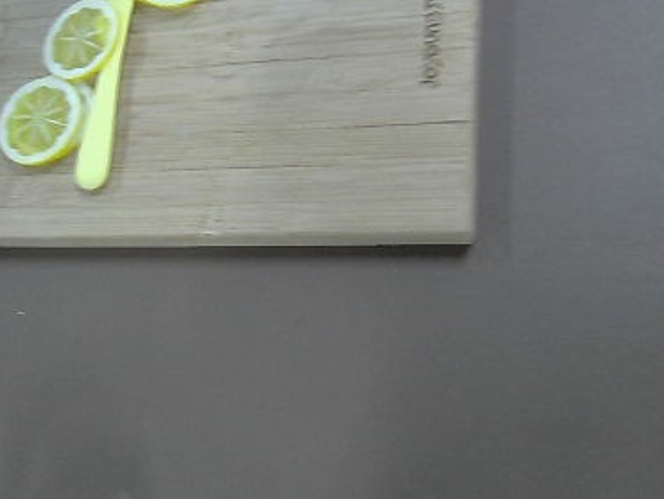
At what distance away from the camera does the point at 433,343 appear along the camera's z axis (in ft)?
1.408

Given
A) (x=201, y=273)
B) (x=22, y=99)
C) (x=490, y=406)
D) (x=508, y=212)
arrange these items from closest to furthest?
(x=490, y=406), (x=508, y=212), (x=201, y=273), (x=22, y=99)

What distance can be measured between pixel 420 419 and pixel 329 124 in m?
0.169

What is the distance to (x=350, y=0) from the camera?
488 mm

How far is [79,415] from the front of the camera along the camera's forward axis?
470 mm

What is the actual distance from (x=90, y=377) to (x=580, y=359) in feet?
0.889

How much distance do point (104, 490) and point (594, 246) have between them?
11.51 inches

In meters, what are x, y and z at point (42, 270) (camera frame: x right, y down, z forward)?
(-0.179, 0.013, 0.508)

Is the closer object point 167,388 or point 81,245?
point 167,388

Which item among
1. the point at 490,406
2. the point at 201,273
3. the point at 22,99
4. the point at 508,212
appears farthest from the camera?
the point at 22,99

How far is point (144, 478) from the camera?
0.449 metres

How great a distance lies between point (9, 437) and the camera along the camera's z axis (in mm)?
479

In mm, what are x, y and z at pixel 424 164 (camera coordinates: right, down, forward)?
(49, -45, 444)

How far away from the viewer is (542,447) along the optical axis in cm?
39.9

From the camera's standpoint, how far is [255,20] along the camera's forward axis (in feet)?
1.644

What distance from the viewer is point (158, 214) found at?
1.569 ft

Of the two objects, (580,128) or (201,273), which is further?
(201,273)

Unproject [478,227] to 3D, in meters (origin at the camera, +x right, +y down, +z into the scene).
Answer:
(0.077, -0.012, 0.441)

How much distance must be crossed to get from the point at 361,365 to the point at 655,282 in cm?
15.2

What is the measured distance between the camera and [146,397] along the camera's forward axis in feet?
1.519

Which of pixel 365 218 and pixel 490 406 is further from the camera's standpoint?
pixel 365 218

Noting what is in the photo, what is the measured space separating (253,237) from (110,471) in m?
0.152

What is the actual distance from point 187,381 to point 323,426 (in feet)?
0.274
